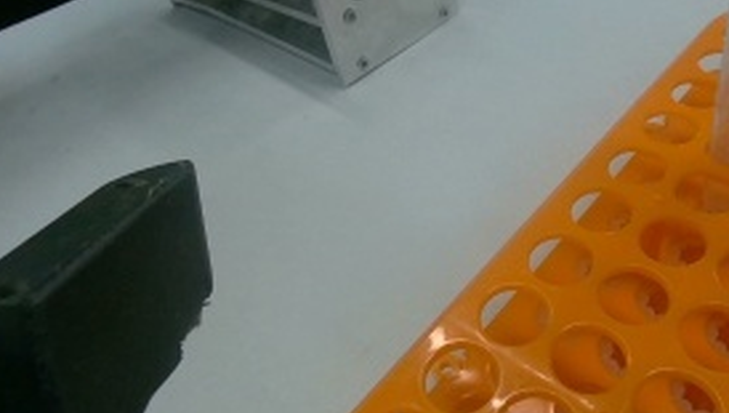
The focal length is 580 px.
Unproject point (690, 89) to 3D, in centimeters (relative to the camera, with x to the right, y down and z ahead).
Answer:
(12.2, -4.4, 20.2)

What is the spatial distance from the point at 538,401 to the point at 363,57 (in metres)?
0.25

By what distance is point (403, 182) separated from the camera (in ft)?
0.90

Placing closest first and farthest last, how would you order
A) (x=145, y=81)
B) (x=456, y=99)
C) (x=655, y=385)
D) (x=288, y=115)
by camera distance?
(x=655, y=385) → (x=456, y=99) → (x=288, y=115) → (x=145, y=81)

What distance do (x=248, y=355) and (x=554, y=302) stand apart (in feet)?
0.41

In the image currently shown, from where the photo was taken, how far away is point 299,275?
25.0 cm

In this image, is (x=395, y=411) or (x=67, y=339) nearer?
(x=67, y=339)

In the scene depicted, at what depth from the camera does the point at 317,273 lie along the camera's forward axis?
0.816 ft

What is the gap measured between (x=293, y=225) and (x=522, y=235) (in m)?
0.13

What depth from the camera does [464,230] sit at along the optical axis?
0.24 m

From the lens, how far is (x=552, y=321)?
0.479ft

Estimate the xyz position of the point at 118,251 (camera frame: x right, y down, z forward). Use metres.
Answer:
(-0.029, 0.005, 0.073)

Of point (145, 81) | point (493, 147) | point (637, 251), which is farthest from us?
point (145, 81)

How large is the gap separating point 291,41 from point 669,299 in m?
0.29

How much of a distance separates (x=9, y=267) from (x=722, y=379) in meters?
0.14

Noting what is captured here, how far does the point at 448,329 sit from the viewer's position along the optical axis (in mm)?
154

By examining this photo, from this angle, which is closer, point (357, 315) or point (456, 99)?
point (357, 315)

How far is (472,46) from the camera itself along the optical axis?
1.128 feet

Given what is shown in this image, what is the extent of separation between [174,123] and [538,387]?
0.29 m

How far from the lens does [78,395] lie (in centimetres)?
6.7

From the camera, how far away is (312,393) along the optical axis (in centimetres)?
20.9

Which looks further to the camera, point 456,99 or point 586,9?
point 586,9

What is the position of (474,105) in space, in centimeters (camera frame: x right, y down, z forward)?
(5.9, -5.4, 30.2)
